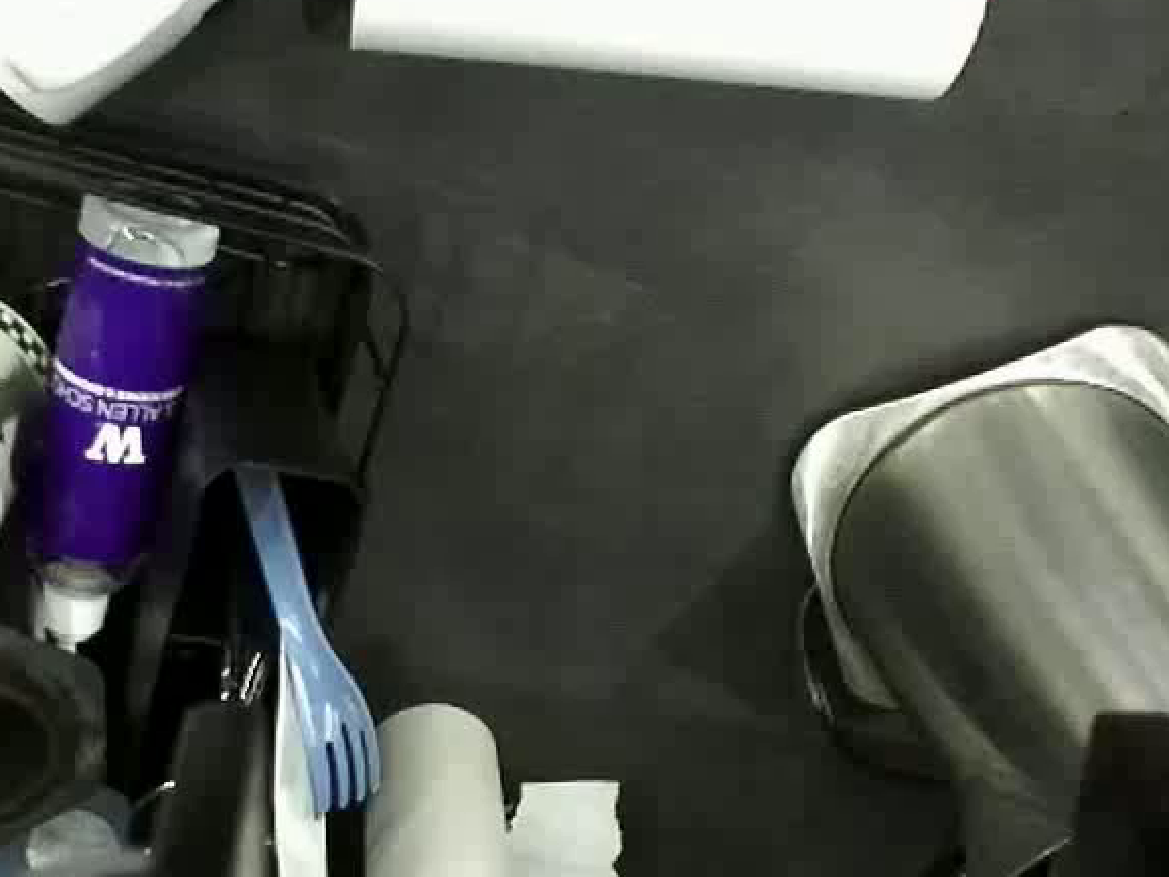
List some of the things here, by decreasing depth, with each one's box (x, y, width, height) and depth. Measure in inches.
purple bottle: [30, 198, 189, 450], 20.8 in
blue plastic fork: [237, 468, 144, 346], 20.4 in

